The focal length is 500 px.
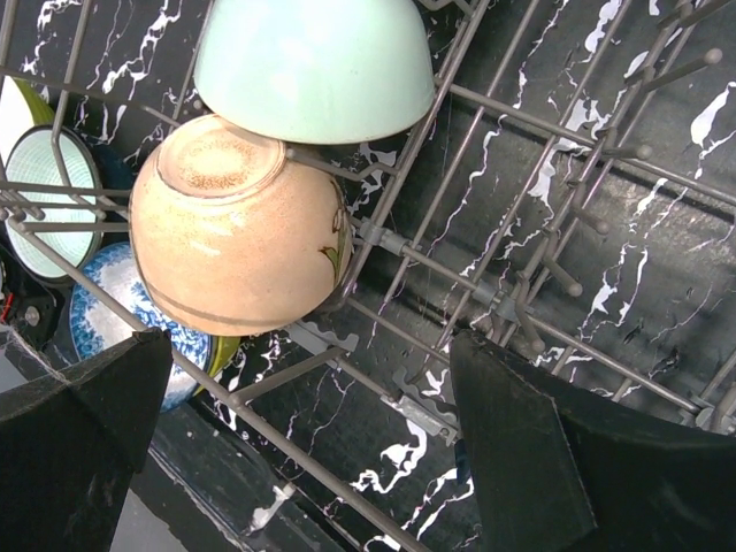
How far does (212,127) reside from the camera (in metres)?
0.23

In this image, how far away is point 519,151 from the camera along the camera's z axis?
0.29 m

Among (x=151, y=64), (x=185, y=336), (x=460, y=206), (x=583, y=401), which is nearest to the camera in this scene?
(x=583, y=401)

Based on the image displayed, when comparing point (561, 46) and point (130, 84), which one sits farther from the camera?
point (130, 84)

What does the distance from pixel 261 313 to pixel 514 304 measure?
12.6 cm

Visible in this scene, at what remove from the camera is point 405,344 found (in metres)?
0.33

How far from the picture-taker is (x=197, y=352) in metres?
0.33

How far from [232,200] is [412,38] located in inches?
4.20

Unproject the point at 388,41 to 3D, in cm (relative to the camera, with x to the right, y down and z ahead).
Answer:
(0.8, -9.9, 21.1)

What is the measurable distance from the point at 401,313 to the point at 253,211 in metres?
0.15

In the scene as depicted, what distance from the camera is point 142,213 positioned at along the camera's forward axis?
21.6cm

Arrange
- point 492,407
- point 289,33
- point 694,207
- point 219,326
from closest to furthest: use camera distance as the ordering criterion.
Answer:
1. point 492,407
2. point 289,33
3. point 219,326
4. point 694,207

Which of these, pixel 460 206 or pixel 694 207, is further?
pixel 460 206

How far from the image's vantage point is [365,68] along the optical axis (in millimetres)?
208

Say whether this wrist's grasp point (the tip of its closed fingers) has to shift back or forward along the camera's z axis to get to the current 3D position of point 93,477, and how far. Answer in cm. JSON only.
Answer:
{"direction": "back", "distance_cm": 5.2}

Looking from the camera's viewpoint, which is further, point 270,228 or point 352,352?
point 352,352

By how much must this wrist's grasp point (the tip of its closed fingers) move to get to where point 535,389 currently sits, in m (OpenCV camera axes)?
(0.050, 0.002, -0.052)

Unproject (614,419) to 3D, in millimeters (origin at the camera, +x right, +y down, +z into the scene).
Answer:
(39, 23, 82)

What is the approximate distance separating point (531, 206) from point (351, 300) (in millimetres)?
128

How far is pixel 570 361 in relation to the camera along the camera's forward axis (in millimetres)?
293

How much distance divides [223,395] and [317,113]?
121mm

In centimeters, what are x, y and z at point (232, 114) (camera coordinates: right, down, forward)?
(-6.0, -7.1, 21.6)

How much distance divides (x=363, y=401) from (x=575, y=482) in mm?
278

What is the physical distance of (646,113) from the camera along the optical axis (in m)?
0.27

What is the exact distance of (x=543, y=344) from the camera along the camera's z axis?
0.28 metres

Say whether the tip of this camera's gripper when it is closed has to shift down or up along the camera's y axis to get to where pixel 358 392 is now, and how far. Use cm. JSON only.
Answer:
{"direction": "down", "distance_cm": 6.2}

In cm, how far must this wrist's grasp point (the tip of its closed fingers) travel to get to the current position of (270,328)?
9.2
